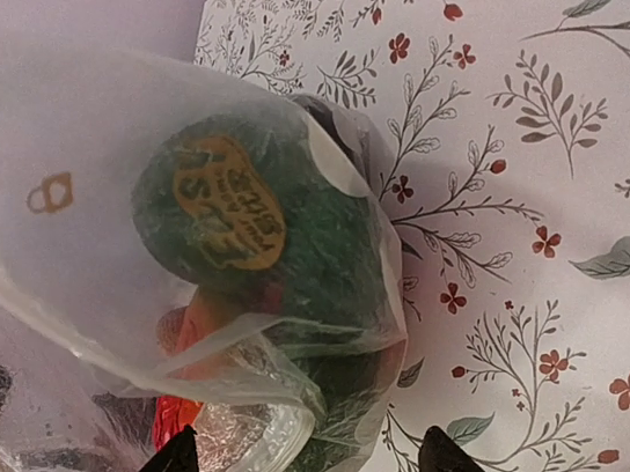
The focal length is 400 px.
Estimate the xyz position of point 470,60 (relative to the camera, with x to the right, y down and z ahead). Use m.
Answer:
(0.073, -0.082, 0.162)

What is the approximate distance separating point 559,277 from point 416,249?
0.255ft

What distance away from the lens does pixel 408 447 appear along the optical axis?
0.199 meters

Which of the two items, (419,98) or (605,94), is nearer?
(605,94)

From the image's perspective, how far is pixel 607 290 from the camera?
4.61 inches

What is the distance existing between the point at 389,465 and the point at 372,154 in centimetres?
18.7

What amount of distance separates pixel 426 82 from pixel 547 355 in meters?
0.140

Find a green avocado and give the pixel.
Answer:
(290, 251)

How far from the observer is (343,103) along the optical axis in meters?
0.241

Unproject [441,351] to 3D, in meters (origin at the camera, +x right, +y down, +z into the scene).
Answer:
(0.063, 0.057, 0.184)

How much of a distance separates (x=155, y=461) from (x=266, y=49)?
0.328 meters

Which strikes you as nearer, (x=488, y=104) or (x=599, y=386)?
(x=599, y=386)

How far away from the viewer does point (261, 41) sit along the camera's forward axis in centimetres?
33.0

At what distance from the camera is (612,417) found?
11.0 cm

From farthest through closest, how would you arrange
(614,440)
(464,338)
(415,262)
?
(415,262) > (464,338) > (614,440)

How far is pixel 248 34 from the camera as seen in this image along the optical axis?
1.157 ft

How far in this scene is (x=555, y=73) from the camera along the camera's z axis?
129 mm

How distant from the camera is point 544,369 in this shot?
0.137 meters
